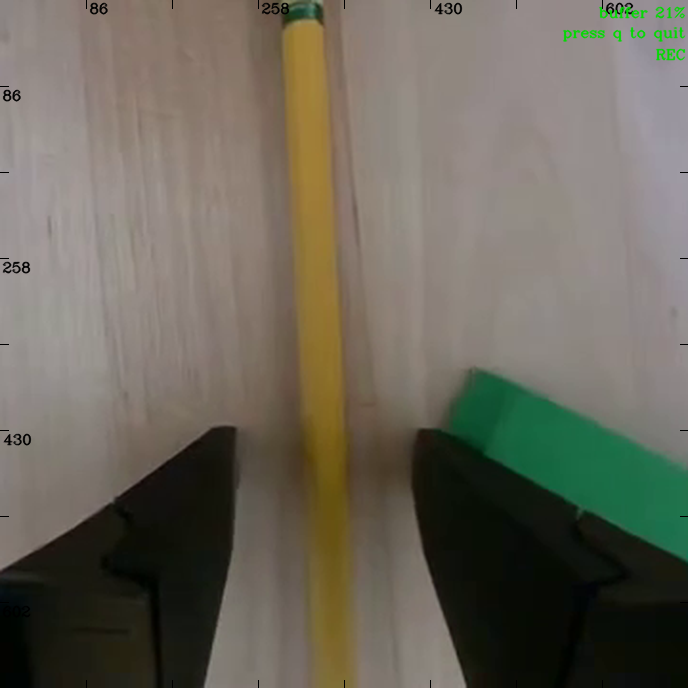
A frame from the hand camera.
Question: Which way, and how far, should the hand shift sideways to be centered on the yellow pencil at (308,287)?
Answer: left: 3 millimeters

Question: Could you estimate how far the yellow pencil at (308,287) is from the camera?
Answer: approx. 99 millimeters

